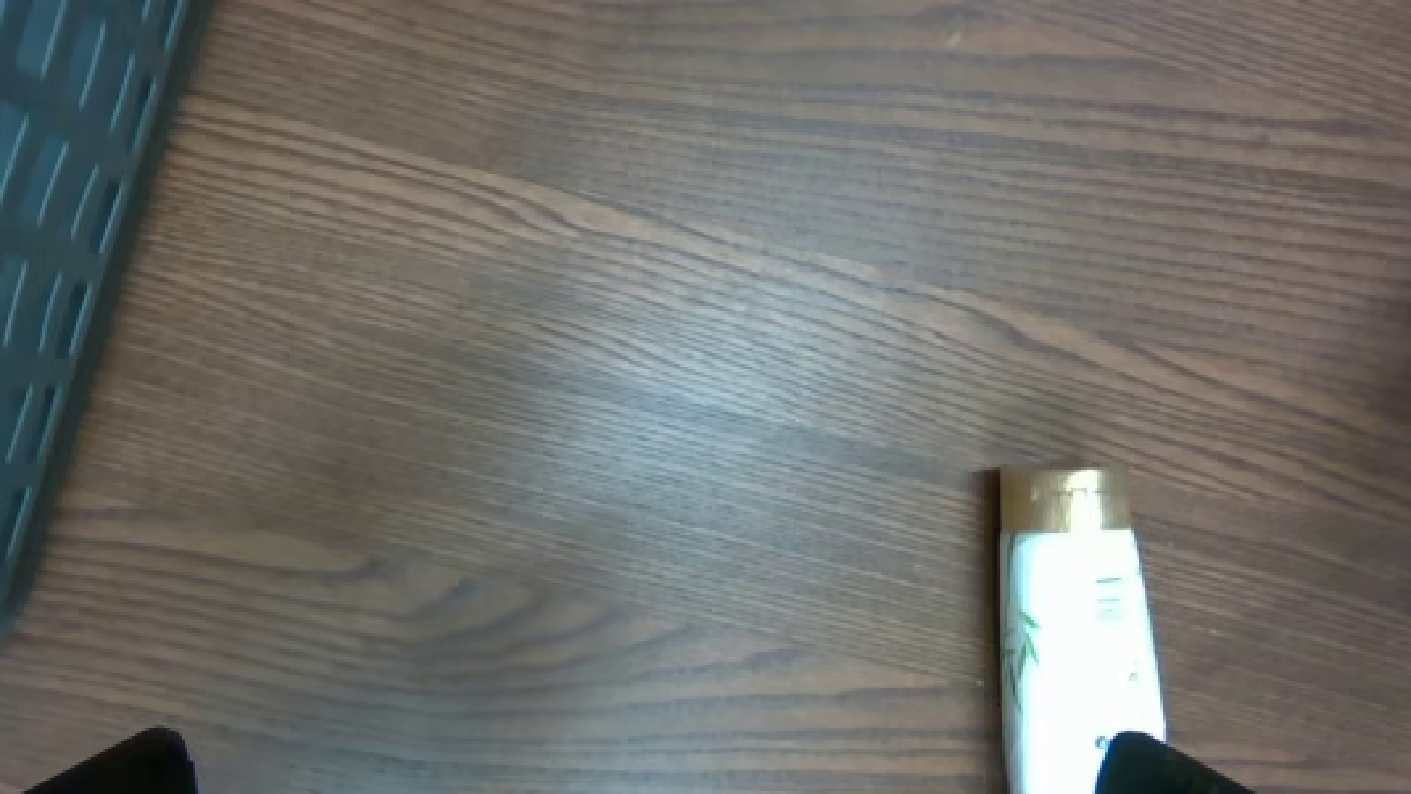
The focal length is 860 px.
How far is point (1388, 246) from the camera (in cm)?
37.9
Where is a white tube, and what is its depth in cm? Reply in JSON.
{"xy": [1082, 676], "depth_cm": 32.9}
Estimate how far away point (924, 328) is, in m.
0.361
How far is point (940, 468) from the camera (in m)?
0.364
